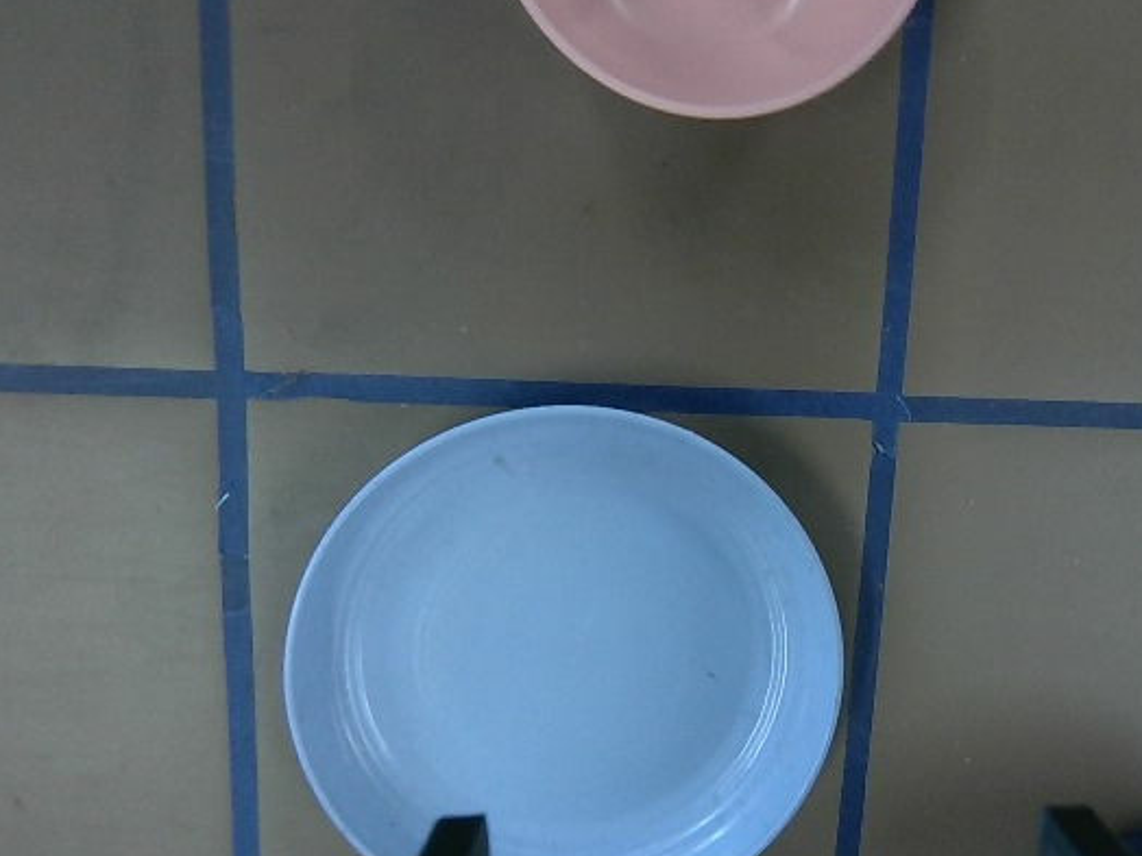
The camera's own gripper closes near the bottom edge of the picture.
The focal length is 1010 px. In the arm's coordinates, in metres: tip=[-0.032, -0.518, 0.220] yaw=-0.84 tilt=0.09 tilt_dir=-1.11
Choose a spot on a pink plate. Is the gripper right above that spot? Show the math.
Pink plate: at (687, 33)
Where the gripper would land: (668, 554)
Error right in the image: about 0.009 m
Error up in the image: about 0.181 m
Image right, in the arm's axes = (cos(yaw), sin(yaw)) = (cos(-0.84), sin(-0.84)) = (0.667, -0.745)
Image up, in the arm's axes = (-sin(yaw), cos(yaw)) = (0.745, 0.667)
Move = error right * image right + error up * image up = 0.009 * (0.667, -0.745) + 0.181 * (0.745, 0.667) = (0.141, 0.114) m
New position = tip + move = (-0.032, -0.518) + (0.141, 0.114) = (0.109, -0.404) m
Length of the move = sqrt(0.141^2 + 0.114^2) = 0.181 m
Lined up (within 0.02 m)? 0.181 >= 0.02, so no
